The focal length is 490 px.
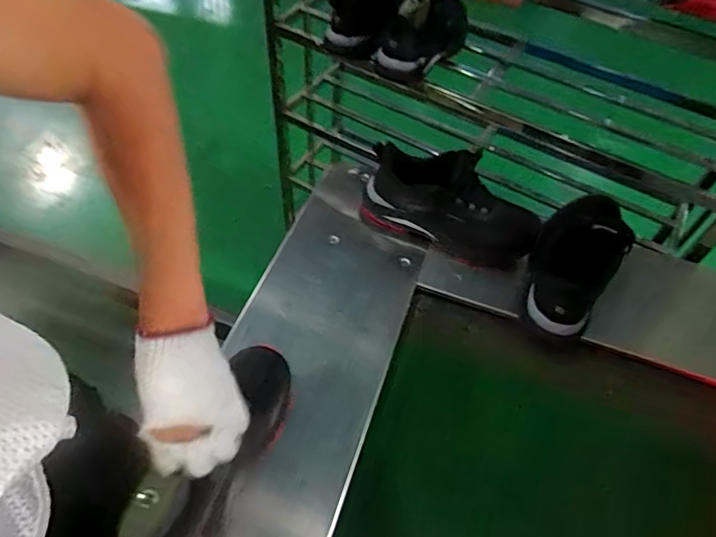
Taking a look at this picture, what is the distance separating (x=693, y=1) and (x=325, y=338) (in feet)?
2.255

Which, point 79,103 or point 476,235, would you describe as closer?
point 79,103

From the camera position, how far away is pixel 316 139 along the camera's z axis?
1.394 metres

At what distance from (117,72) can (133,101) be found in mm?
21

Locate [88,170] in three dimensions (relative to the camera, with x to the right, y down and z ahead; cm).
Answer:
(-100.2, -36.2, 181.7)

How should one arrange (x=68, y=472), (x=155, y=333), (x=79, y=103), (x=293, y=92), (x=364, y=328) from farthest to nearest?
(x=293, y=92) → (x=364, y=328) → (x=68, y=472) → (x=155, y=333) → (x=79, y=103)

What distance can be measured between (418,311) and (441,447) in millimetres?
209

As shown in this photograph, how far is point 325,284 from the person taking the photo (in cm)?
80.2

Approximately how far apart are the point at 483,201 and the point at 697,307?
1.296ft

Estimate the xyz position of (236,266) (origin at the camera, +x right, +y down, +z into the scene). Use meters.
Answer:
(-0.395, -0.006, 1.595)

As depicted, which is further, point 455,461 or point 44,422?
point 455,461

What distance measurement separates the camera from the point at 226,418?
45.3 cm

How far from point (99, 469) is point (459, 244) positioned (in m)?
0.597

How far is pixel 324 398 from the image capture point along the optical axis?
26.99 inches

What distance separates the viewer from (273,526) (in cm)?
59.7

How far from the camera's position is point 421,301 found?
0.792 m

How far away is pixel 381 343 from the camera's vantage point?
2.433 feet

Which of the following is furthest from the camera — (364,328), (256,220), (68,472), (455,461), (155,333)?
(256,220)

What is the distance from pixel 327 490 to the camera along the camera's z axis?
618 millimetres

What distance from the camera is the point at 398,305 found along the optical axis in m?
0.782

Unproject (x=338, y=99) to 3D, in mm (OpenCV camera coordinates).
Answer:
(-53, -452, 1310)

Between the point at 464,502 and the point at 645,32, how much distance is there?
0.746 m

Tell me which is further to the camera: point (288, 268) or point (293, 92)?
point (293, 92)
